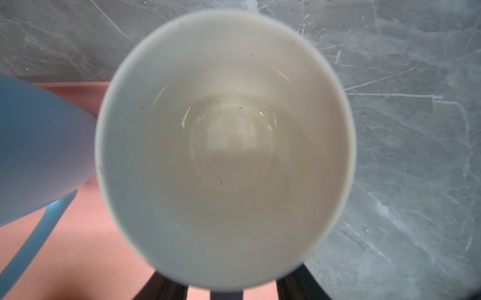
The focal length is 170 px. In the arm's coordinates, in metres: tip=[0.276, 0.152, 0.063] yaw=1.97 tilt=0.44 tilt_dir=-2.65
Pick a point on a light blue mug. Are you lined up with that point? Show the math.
Light blue mug: pixel (47, 129)
Going straight down, the gripper lands at: (235, 205)
Error right in the picture ≈ -0.099 m
Error up in the picture ≈ 0.058 m
Picture right, in the arm's axes = (cos(yaw), sin(yaw)) = (cos(1.97), sin(1.97)) = (-0.389, 0.921)
Picture up, in the arm's axes = (-sin(yaw), cos(yaw)) = (-0.921, -0.389)
Move = error right × picture right + error up × picture up = -0.099 × (-0.389, 0.921) + 0.058 × (-0.921, -0.389) = (-0.015, -0.114) m
New position = tip + move = (0.276, 0.152) + (-0.015, -0.114) = (0.261, 0.038) m
Distance to move = √((-0.015)² + (-0.114)²) = 0.115 m
Lined up (within 0.02 m)? 0.115 ≥ 0.02, so no
